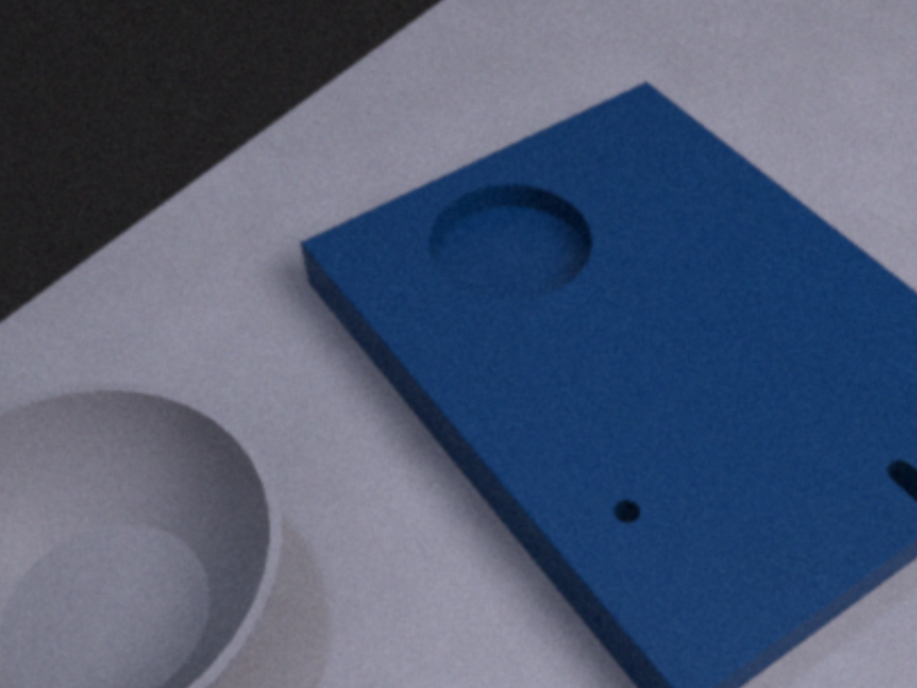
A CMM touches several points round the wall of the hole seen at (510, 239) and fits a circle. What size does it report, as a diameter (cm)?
5.4

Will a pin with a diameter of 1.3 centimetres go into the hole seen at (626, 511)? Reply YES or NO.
NO

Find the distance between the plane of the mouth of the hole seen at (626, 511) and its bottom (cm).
0.9

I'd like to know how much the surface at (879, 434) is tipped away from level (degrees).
0

